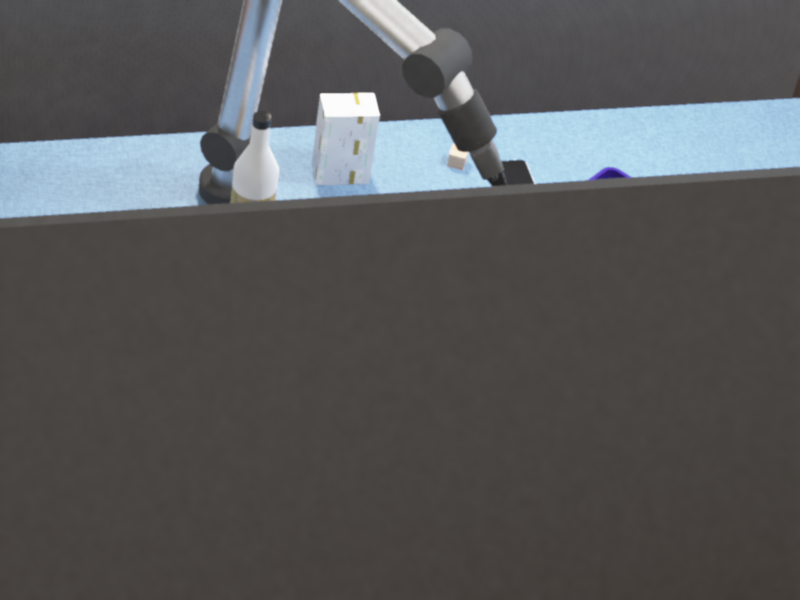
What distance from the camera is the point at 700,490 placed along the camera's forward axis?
13.306ft

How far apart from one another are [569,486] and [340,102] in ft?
2.594

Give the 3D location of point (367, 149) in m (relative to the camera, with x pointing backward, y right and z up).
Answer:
(-4.163, -0.058, 0.269)

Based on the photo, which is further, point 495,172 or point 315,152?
point 315,152

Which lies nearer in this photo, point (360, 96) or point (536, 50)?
point (360, 96)

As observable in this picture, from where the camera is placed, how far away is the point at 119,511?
12.261 ft

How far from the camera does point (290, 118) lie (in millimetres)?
4627

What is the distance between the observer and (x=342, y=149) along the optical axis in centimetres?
415.2

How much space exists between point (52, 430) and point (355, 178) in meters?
0.888

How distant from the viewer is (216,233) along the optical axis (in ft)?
11.013

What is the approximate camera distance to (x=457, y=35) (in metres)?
3.680

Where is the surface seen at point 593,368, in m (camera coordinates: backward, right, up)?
(-3.760, 0.312, -0.111)

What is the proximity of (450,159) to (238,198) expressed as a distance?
0.501 metres

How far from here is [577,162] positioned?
4340 mm

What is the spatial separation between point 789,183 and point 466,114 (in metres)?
0.519

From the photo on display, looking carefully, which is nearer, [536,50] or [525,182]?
[525,182]

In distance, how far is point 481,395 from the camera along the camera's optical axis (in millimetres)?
3743

